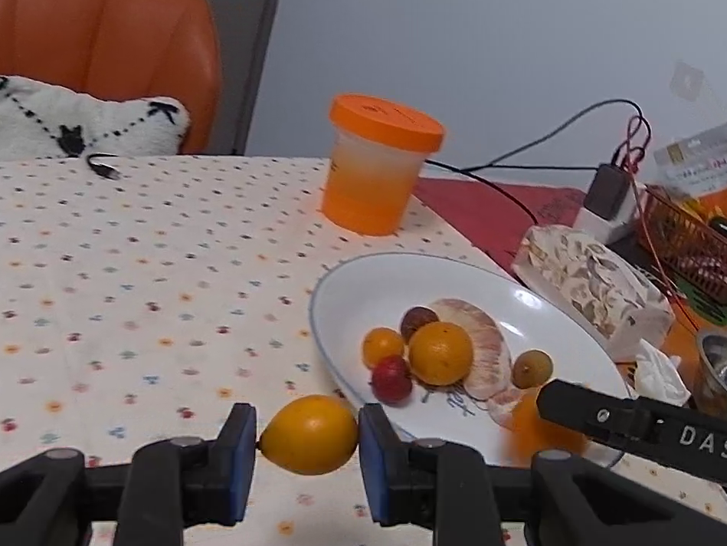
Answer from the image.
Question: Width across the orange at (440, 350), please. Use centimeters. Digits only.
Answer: 3.7

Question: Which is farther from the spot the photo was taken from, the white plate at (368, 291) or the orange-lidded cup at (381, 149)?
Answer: orange-lidded cup

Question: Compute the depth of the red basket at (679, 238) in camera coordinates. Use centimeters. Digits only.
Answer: 66.4

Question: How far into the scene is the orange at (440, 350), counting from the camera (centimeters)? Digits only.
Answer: 31.3

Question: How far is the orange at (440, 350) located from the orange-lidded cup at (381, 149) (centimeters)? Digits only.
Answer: 20.8

